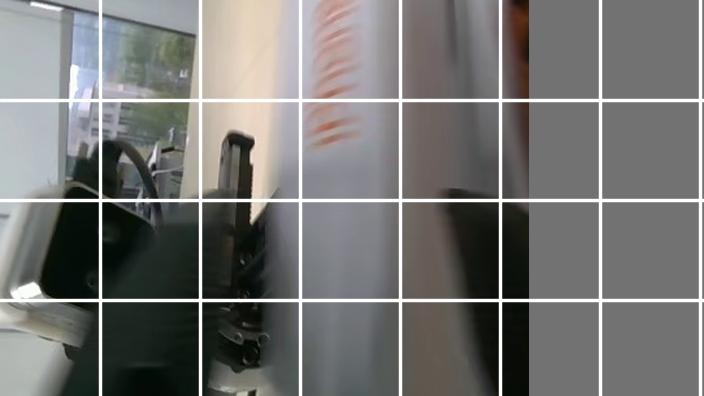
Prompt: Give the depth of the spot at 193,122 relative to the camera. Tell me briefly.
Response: Estimated at 29.8 inches.

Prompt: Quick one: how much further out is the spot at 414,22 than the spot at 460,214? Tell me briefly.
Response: Around 0.8 inches deeper.

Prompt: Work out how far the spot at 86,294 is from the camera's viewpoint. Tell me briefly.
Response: Depth: 6.8 inches.

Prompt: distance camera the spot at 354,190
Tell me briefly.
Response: Close to 3.8 inches.

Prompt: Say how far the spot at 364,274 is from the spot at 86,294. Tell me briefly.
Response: Close to 4.5 inches.

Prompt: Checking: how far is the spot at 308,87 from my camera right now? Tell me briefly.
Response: Around 4.6 inches.

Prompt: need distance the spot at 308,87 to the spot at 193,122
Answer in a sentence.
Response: That's roughly 25.9 inches.

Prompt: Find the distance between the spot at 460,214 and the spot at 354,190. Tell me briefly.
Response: Approximately 0.8 inches.

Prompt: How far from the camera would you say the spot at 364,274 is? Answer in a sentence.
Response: That's 3.5 inches.

